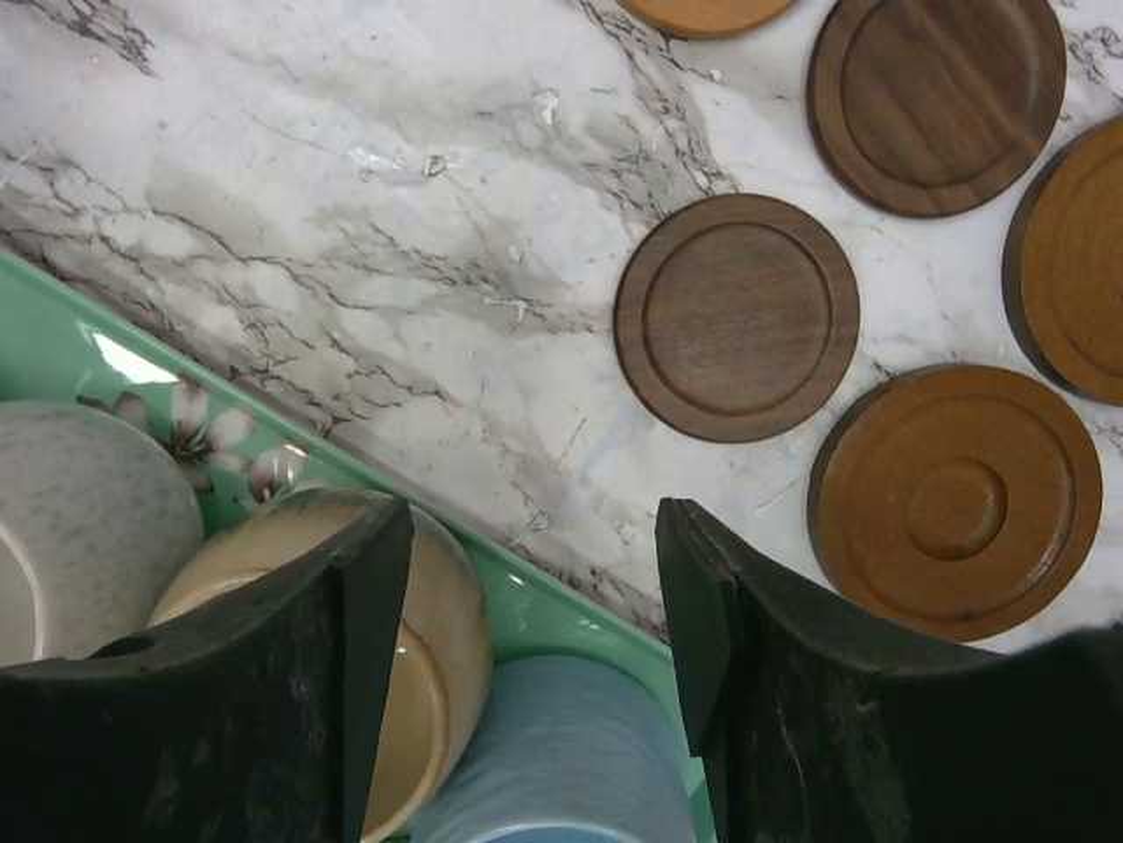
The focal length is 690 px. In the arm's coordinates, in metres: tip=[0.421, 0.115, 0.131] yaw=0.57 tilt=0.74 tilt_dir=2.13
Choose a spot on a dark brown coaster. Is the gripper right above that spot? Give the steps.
Dark brown coaster: pixel (934, 95)
Where the gripper would land: (538, 431)
Gap right in the picture ≈ 0.139 m
Gap up in the picture ≈ 0.119 m
Picture right, in the arm's axes = (cos(yaw), sin(yaw)) = (cos(0.57), sin(0.57)) = (0.842, 0.540)
Picture up, in the arm's axes = (-sin(yaw), cos(yaw)) = (-0.540, 0.842)
Move = gap right × picture right + gap up × picture up = 0.139 × (0.842, 0.540) + 0.119 × (-0.540, 0.842) = (0.053, 0.175) m
New position = tip + move = (0.421, 0.115) + (0.053, 0.175) = (0.474, 0.290) m
Distance to move = √(0.053² + 0.175²) = 0.183 m
Lined up (within 0.02 m)? 0.183 ≥ 0.02, so no
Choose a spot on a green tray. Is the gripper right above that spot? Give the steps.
Green tray: pixel (67, 350)
Where the gripper would land: (538, 431)
Gap right in the picture ≈ -0.172 m
Gap up in the picture ≈ 0.032 m
Picture right, in the arm's axes = (cos(yaw), sin(yaw)) = (cos(0.57), sin(0.57)) = (0.842, 0.540)
Picture up, in the arm's axes = (-sin(yaw), cos(yaw)) = (-0.540, 0.842)
Move = gap right × picture right + gap up × picture up = -0.172 × (0.842, 0.540) + 0.032 × (-0.540, 0.842) = (-0.162, -0.066) m
New position = tip + move = (0.421, 0.115) + (-0.162, -0.066) = (0.259, 0.049) m
Distance to move = √((-0.162)² + (-0.066)²) = 0.175 m
Lined up (within 0.02 m)? 0.175 ≥ 0.02, so no
